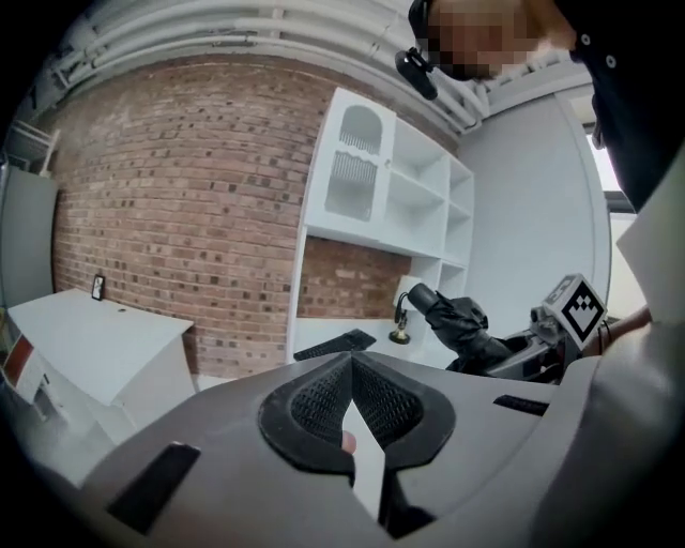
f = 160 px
Question: Please compute the straight-line distance between the point at pixel 459,324 and the point at 347,239. Give it in cm. Roughly is fine. Leave out the unit.
Answer: 62

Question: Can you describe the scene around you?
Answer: I'm in a room with a red brick wall, white furniture and pale pipes running along the ceiling. A person in dark clothing is at the upper right, and another gripper with a black-and-white square marker is on the right. My own gripper is in the foreground with a thin white piece between its black textured fingers.

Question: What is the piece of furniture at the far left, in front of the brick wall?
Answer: A white desk

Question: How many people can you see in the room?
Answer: I can see one person.

Question: Depth-wise, the point at pixel 459,324 or the point at 382,243: which comes first?
Answer: point at pixel 459,324

Question: How far back from the lens is the point at 280,142? Give it in cm. Roughly is fine. Leave out the unit.
Answer: 70

